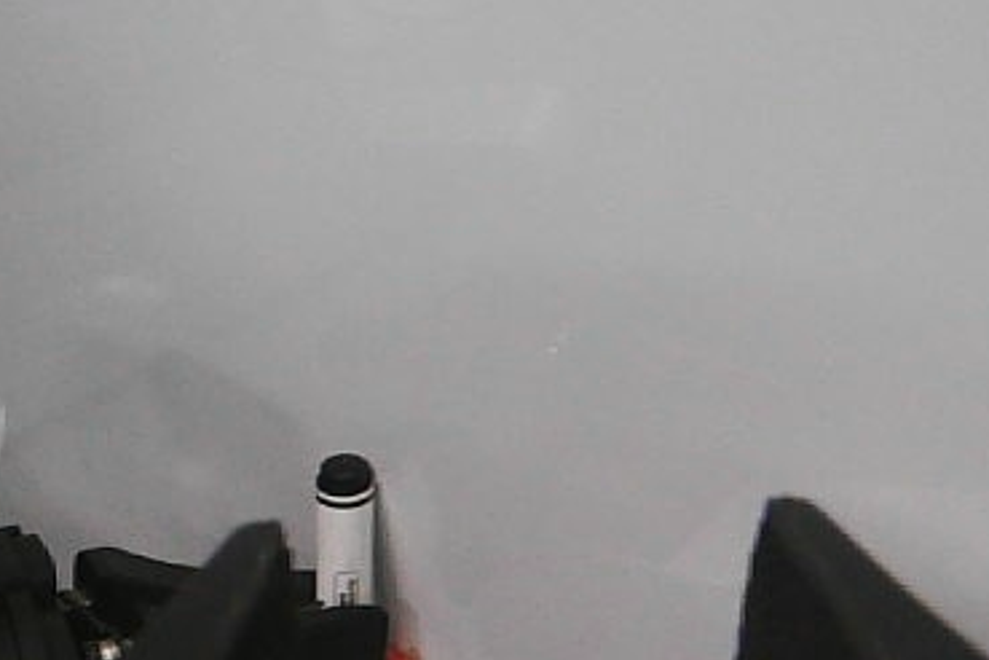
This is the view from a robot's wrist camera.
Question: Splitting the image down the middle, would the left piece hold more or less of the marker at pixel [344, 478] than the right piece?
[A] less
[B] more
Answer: [B] more

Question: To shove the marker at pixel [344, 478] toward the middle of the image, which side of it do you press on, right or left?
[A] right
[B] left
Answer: [B] left

